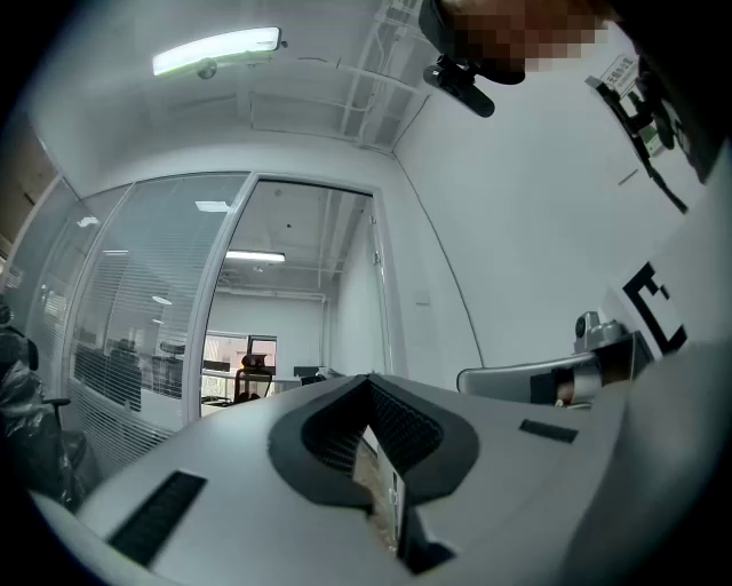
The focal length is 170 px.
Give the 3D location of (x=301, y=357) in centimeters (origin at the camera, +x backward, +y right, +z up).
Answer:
(-415.5, -170.1, -170.3)

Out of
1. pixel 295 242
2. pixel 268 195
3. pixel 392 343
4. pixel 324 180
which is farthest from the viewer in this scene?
pixel 295 242

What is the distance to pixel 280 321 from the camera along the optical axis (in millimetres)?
4348

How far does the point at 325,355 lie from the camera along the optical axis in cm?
434.8

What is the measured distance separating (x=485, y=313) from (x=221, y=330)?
5472 millimetres

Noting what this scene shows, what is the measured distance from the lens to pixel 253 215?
9.466 ft

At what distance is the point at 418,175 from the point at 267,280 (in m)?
4.628

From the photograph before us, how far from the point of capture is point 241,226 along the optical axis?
3.066m

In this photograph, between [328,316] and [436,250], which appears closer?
[436,250]

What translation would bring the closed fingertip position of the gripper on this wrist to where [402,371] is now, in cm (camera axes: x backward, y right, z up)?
(-69.8, 16.7, -34.3)

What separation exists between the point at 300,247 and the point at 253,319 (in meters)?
2.341

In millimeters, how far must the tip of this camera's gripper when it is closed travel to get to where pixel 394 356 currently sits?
778

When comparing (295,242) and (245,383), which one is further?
(295,242)

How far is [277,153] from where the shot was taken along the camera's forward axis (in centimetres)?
117.1

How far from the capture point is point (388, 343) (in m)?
0.860

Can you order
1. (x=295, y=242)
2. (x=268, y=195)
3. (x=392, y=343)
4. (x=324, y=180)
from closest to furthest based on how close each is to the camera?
(x=392, y=343) < (x=324, y=180) < (x=268, y=195) < (x=295, y=242)

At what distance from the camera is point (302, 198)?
2.665 m

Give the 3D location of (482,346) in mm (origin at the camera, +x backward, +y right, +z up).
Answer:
(-658, 504, -238)

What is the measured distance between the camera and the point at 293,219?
3.103 m

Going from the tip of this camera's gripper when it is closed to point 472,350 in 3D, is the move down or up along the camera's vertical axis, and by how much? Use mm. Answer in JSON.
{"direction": "down", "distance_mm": 217}

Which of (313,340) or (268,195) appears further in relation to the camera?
(313,340)

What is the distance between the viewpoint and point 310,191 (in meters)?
2.548

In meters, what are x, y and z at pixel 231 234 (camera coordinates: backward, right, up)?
(-0.835, -0.797, 0.342)

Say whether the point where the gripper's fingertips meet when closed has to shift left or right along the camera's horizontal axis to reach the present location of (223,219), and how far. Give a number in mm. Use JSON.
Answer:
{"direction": "left", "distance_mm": 878}

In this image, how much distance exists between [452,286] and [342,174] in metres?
1.219

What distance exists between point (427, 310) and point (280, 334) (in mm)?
4298

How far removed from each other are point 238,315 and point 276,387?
216.9 cm
